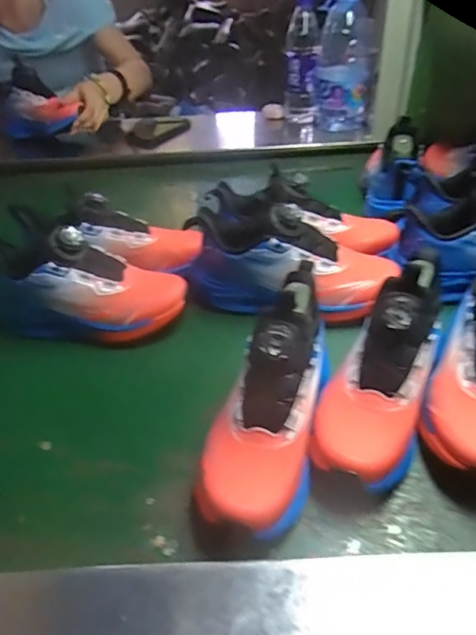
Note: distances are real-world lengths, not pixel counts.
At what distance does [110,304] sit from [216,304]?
0.121 m

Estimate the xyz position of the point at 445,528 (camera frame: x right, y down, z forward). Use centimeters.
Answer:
(16.2, 16.5, 38.1)

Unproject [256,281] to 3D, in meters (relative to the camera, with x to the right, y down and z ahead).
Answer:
(0.021, -0.042, 0.571)

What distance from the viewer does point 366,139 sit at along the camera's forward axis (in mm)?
1003

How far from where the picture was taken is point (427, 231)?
1.879 feet

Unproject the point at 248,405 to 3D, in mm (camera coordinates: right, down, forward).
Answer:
(8, 71, 398)

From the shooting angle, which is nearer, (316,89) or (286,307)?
(286,307)

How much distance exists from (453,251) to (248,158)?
0.543 metres

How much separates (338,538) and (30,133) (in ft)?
3.191

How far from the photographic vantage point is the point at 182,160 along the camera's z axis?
37.81 inches

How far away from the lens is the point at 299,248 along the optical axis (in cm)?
56.1

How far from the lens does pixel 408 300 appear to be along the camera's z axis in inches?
15.92

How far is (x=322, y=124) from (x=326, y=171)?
11.9cm

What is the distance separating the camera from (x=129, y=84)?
115.9cm

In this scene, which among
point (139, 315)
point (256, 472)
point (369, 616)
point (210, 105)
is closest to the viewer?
point (369, 616)

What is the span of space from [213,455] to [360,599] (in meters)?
0.143

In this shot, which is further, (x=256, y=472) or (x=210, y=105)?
(x=210, y=105)

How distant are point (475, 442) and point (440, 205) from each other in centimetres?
33.2

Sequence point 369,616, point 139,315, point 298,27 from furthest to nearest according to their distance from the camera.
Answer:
point 298,27 → point 139,315 → point 369,616

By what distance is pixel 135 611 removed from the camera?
315 millimetres

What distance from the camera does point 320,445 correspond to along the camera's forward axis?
1.285 ft

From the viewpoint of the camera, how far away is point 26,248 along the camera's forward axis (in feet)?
1.989
